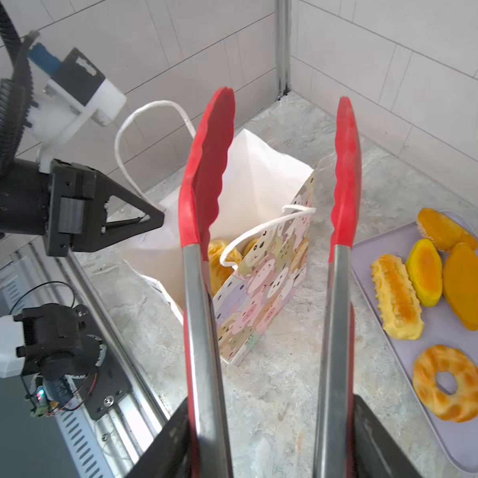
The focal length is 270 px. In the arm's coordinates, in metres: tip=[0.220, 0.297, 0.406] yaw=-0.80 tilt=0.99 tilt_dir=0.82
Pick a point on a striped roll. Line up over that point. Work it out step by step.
Striped roll: pixel (396, 296)
Spot straight below the gripper: (284, 420)
Error right in the image ≈ 0.198 m
Error up in the image ≈ 0.173 m
Image right, in the arm's axes = (cos(yaw), sin(yaw)) = (cos(-0.80), sin(-0.80)) = (0.697, -0.717)
Image up, in the arm's axes = (-sin(yaw), cos(yaw)) = (0.717, 0.697)
Move = error right · image right + error up · image up = 0.198 · (0.697, -0.717) + 0.173 · (0.717, 0.697) = (0.262, -0.021) m
Target = tip + move = (0.220, 0.297) + (0.262, -0.021) = (0.482, 0.276) m
Length of the move = √(0.262² + (-0.021)²) = 0.263 m
Lined up already (within 0.02 m)? 0.263 ≥ 0.02, so no
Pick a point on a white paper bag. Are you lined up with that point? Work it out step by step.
White paper bag: pixel (266, 273)
Spot straight below the gripper: (284, 420)
Error right in the image ≈ -0.016 m
Error up in the image ≈ 0.142 m
Image right, in the arm's axes = (cos(yaw), sin(yaw)) = (cos(-0.80), sin(-0.80)) = (0.697, -0.717)
Image up, in the arm's axes = (-sin(yaw), cos(yaw)) = (0.717, 0.697)
Move = error right · image right + error up · image up = -0.016 · (0.697, -0.717) + 0.142 · (0.717, 0.697) = (0.091, 0.110) m
Target = tip + move = (0.220, 0.297) + (0.091, 0.110) = (0.311, 0.407) m
Length of the move = √(0.091² + 0.110²) = 0.143 m
Lined up (within 0.02 m)? 0.143 ≥ 0.02, so no
